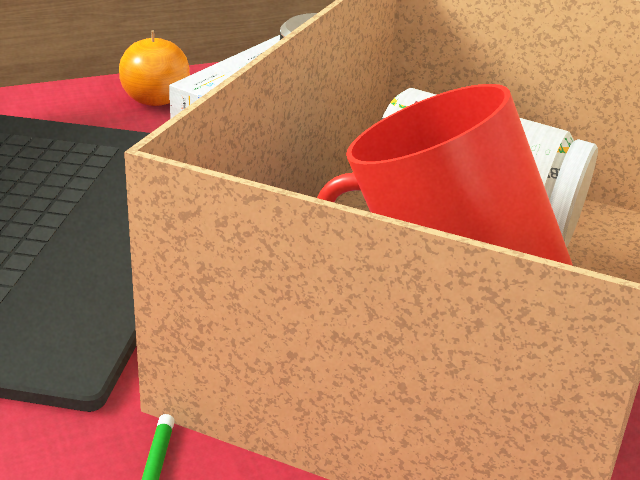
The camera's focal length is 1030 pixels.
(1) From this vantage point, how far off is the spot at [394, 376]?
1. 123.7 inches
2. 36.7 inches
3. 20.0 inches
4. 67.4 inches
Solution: 3
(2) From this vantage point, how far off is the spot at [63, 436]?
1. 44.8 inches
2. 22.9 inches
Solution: 2
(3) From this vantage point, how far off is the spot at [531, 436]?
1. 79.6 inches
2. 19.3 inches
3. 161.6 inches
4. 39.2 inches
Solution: 2
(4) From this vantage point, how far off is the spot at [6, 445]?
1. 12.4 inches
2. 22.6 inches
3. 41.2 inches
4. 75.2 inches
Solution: 2
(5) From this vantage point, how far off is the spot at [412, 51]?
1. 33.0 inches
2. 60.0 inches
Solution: 1
